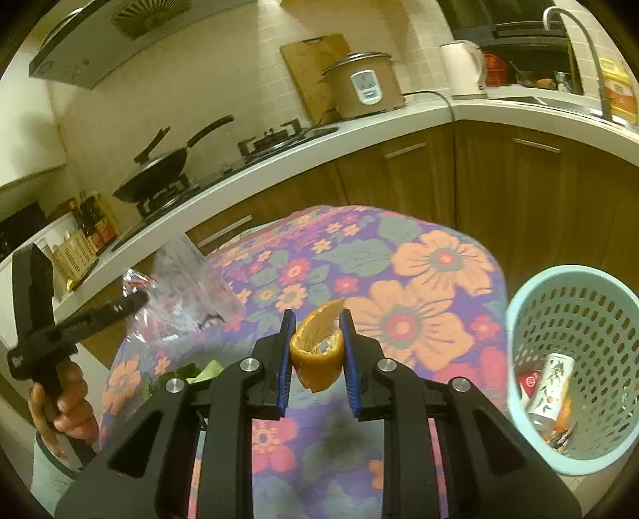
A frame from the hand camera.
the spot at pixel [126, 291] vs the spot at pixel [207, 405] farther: the spot at pixel [126, 291]
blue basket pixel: [519, 319]
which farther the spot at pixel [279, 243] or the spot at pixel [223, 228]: the spot at pixel [223, 228]
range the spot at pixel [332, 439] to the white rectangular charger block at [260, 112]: not found
